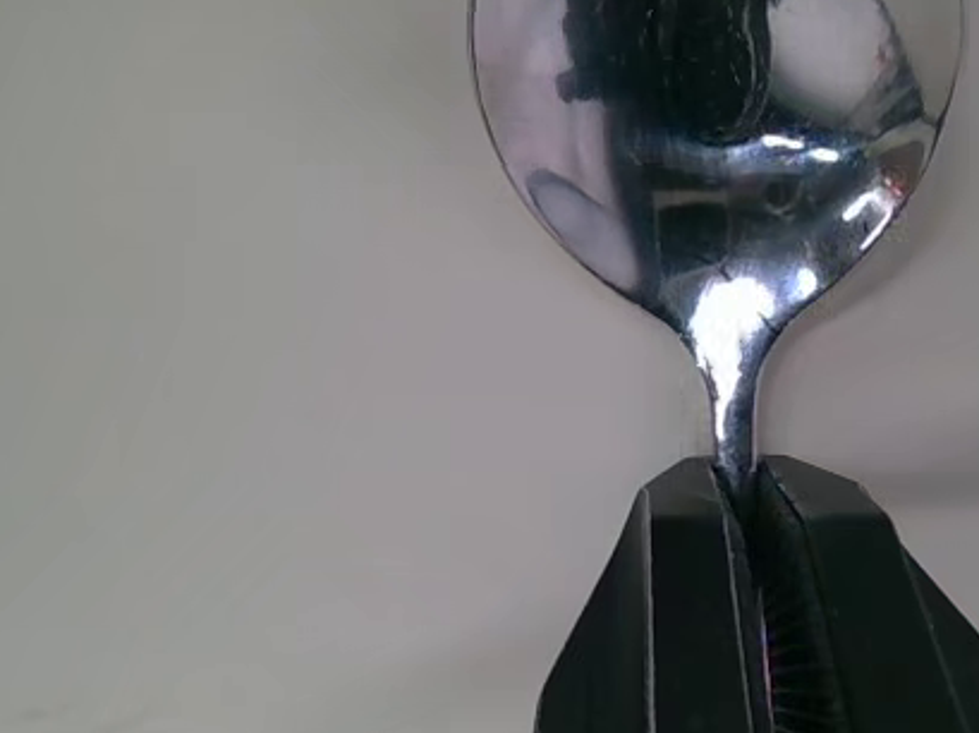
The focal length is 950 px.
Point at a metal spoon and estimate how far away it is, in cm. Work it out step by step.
Position in the image: (716, 44)
Opposite edges: (513, 183), (917, 183)
Size in pixels = 917 - 513 = 404 px
Real size ≈ 4.2 cm
Distance from the camera = focal length × real size / size in pixels = 950 × 4.2 / 404 = 9.9 cm
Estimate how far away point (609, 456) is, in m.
0.107
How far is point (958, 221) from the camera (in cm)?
10.7
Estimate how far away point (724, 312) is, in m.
0.098
